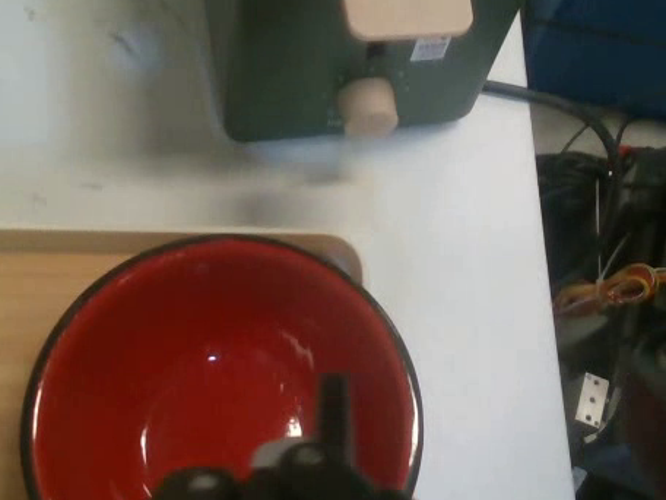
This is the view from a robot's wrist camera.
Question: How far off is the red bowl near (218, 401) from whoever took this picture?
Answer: 40.1 centimeters

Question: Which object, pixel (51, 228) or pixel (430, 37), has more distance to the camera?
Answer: Pixel (51, 228)

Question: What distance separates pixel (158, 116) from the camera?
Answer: 47.0 centimeters

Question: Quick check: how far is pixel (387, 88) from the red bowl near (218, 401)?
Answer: 16.8 centimeters

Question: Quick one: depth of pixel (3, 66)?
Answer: 46.9 centimeters

